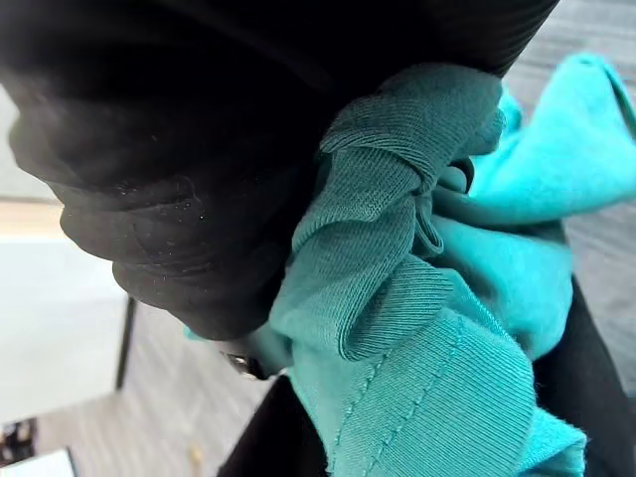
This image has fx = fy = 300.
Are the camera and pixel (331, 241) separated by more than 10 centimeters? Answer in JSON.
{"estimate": false}

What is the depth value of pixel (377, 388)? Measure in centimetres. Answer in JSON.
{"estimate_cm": 6.1}

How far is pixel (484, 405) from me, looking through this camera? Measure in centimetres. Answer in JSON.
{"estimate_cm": 5.7}

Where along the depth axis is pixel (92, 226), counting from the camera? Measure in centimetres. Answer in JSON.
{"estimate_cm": 6.3}

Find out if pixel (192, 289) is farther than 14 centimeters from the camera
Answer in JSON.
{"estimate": false}

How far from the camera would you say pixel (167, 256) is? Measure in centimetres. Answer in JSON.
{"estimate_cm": 6.2}

